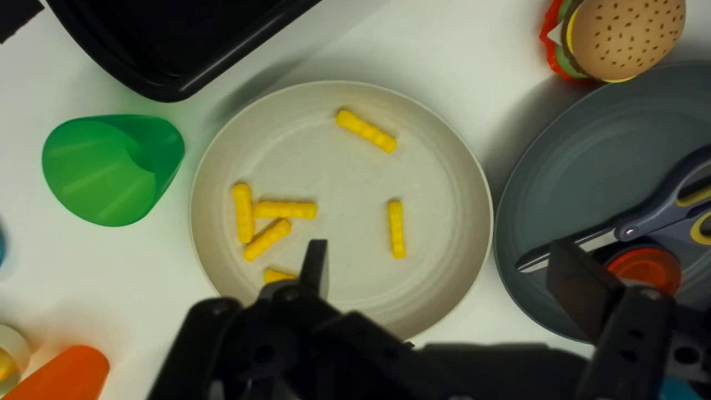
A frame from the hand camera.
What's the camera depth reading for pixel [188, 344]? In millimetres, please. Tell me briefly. Close to 95 mm.
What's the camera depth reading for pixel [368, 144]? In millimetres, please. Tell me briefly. Close to 340 mm.
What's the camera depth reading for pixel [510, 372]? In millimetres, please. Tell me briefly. Close to 88 mm.
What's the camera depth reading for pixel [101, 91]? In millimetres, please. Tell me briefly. Close to 331 mm.
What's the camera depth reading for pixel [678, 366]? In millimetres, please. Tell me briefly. Close to 113 mm.
